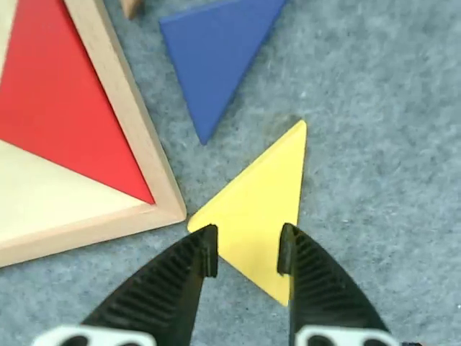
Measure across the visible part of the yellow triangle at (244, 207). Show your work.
Actual size ≈ 4.1 cm
Endpoints: (206, 203), (297, 213)
Apparent size = √((297 − 206)² + (213 − 203)²) = 92 px
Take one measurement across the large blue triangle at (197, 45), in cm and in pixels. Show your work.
Actual size ≈ 3.2 cm
Endpoints: (160, 25), (245, 72)
Apparent size = √((245 − 160)² + (72 − 25)²) = 97 px
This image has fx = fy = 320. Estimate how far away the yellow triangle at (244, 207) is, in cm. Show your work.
Distance = focal length × actual size / apparent size = 320 × 4.1 / 92 = 14.3 cm
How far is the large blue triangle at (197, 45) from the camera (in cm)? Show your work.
Distance = focal length × actual size / apparent size = 320 × 3.2 / 97 = 10.6 cm
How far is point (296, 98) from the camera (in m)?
0.128
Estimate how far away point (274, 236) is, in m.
0.151
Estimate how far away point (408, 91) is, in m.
0.126
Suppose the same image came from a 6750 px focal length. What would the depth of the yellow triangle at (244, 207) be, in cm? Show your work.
Distance = focal length × actual size / apparent size = 6750 × 4.1 / 92 = 300.8 cm
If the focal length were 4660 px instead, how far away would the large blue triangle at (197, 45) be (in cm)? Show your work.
Distance = focal length × actual size / apparent size = 4660 × 3.2 / 97 = 153.7 cm
